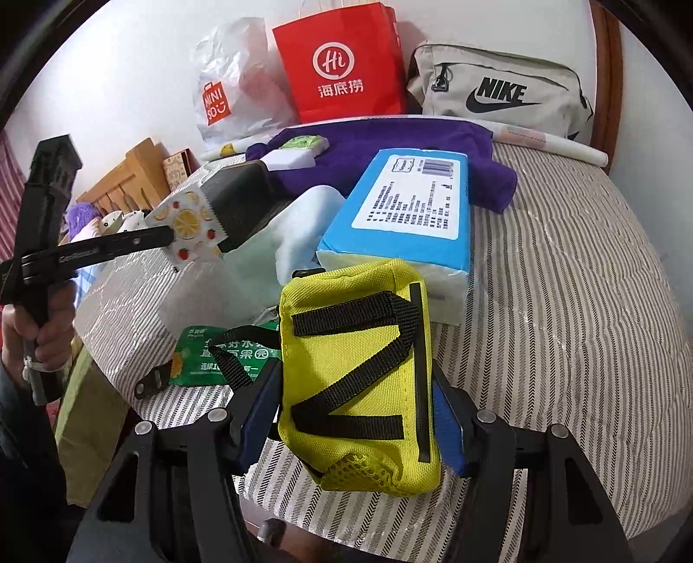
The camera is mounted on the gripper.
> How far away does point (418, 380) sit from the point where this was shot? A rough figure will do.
Roughly 98 mm.
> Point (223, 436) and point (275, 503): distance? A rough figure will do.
The distance is about 96 mm.
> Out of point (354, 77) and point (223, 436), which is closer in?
Point (223, 436), it seems.
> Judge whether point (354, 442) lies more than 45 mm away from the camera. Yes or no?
yes
